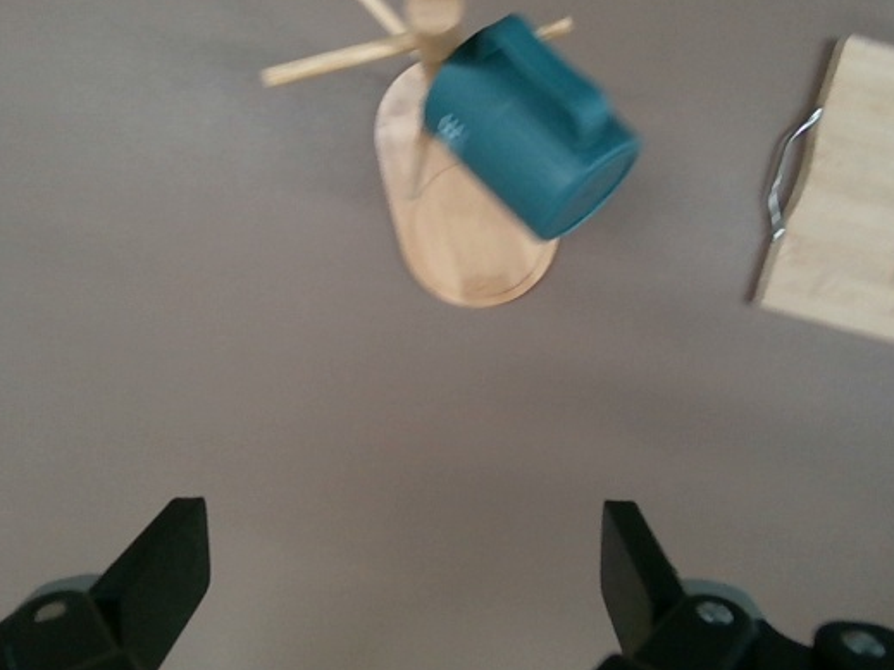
Would you say the handle at (507, 38) is left or right of the gripper?
right
Is moving up or moving down in the wrist cam view what aims the gripper at the handle at (507, 38)?
up
up or down in the cam view to aim at the dark teal cup
up
How far ahead along the tool axis is the dark teal cup from the TCP, in inches?
6.7
